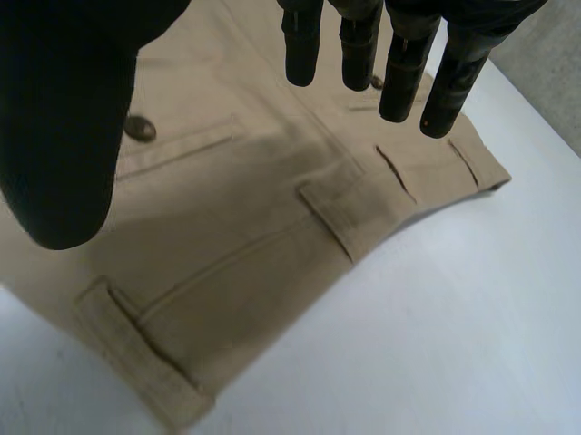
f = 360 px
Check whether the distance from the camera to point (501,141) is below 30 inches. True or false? true
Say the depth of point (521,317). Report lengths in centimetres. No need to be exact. Depth: 27 centimetres.
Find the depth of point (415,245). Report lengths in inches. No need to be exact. Somewhere near 10 inches.
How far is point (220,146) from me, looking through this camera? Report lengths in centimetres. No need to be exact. 22 centimetres or so.
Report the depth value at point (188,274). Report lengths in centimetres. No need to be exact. About 17 centimetres from the camera.
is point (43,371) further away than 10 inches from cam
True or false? false
